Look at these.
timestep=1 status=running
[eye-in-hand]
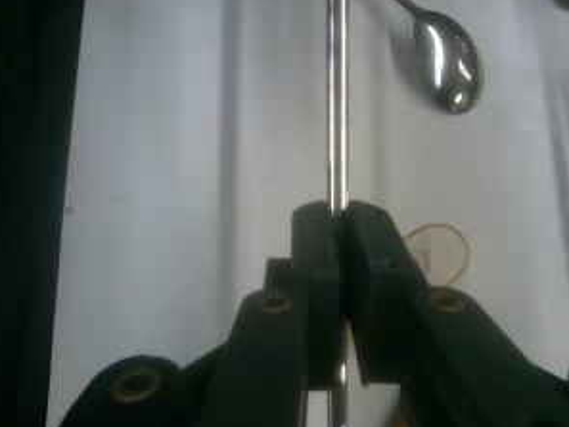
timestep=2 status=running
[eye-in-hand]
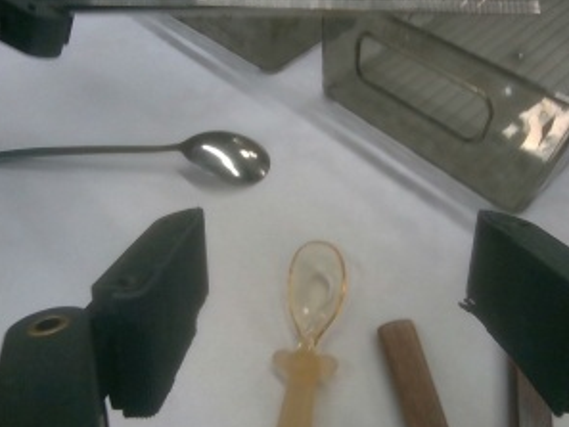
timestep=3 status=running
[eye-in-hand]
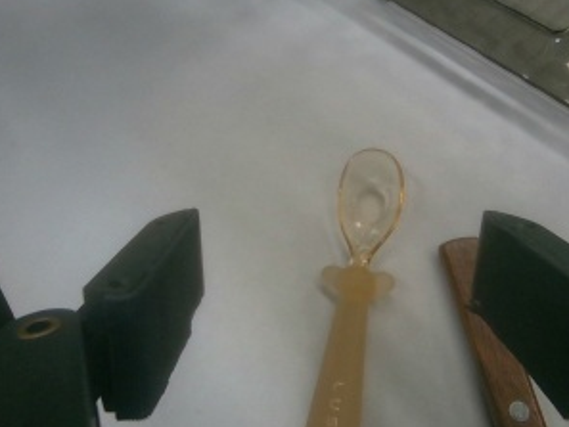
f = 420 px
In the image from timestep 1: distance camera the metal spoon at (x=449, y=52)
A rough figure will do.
8 inches.

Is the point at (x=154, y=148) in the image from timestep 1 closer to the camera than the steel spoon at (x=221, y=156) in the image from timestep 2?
Yes.

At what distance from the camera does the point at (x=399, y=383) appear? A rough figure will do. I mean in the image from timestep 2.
7 inches.

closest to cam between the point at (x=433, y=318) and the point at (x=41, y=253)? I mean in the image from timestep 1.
The point at (x=433, y=318).

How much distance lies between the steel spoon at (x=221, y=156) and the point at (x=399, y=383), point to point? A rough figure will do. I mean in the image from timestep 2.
6 inches.

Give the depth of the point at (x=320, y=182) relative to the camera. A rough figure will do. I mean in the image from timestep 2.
9 inches.

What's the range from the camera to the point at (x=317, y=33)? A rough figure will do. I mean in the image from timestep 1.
8 inches.

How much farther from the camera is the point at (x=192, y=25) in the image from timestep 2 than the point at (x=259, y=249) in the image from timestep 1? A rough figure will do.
7 inches.

